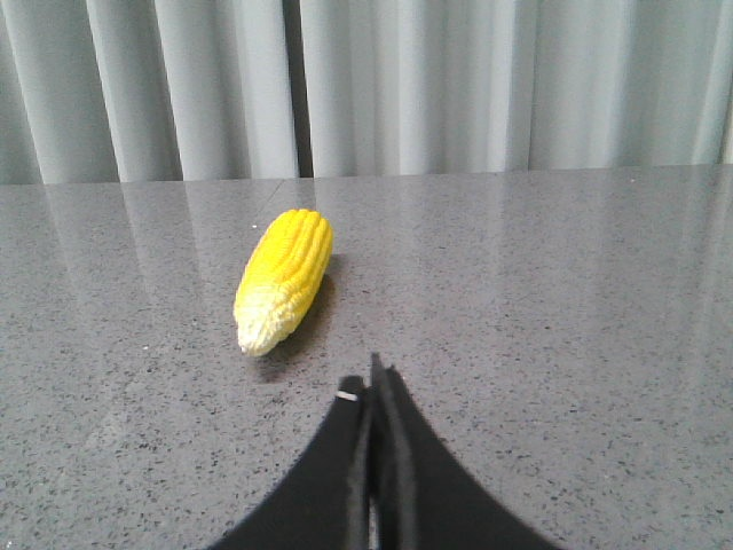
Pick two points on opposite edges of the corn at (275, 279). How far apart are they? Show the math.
Physical size ≈ 4.7 cm
Endpoints: (246, 265), (313, 299)
Size in the image = √((313 - 246)² + (299 - 265)²) = 75 px
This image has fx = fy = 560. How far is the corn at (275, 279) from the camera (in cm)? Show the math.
Distance from the camera = focal length · physical size / size in the image = 560 · 4.7 / 75 = 35.1 cm
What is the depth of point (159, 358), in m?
0.33
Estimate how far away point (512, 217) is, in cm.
54.9
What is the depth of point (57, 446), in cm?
26.1
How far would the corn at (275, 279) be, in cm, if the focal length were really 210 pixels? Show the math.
Distance from the camera = focal length · physical size / size in the image = 210 · 4.7 / 75 = 13.2 cm
